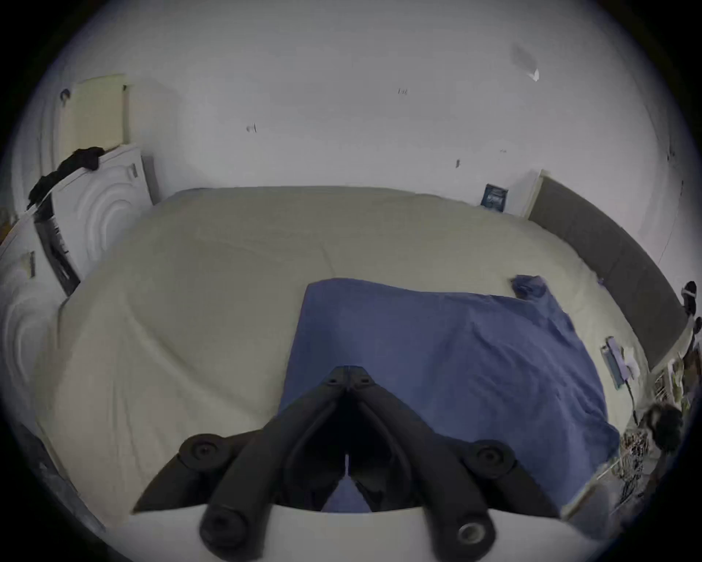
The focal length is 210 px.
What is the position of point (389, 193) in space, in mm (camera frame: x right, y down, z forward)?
(158, -365, 801)

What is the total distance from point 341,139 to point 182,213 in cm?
69.2

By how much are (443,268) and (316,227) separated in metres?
0.309

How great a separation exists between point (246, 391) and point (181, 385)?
0.309 ft

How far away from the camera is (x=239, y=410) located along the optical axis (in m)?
0.178

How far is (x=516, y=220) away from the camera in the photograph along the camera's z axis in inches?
33.00

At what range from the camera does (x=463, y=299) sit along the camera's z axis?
323 mm

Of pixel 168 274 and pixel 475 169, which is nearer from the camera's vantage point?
pixel 168 274

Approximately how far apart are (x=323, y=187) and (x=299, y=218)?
34.3 cm

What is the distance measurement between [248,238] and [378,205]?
0.433 m

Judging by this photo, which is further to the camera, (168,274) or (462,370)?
(168,274)

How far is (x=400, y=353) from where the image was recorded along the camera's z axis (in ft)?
0.813

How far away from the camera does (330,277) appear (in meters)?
0.355

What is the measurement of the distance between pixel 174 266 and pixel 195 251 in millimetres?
62

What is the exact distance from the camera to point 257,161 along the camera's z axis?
0.778m

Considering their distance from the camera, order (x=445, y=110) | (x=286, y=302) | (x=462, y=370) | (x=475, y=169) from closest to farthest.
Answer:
(x=462, y=370) < (x=286, y=302) < (x=445, y=110) < (x=475, y=169)

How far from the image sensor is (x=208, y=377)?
0.647ft

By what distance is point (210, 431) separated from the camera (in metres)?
0.152

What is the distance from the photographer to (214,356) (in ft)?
0.719

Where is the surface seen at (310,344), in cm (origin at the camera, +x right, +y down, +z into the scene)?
(-5.2, 7.8, 24.9)

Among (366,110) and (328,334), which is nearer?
(328,334)

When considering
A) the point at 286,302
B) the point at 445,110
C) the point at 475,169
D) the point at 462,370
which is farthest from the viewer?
the point at 475,169

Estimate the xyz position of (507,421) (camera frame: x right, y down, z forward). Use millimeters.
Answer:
(202, 181, 176)
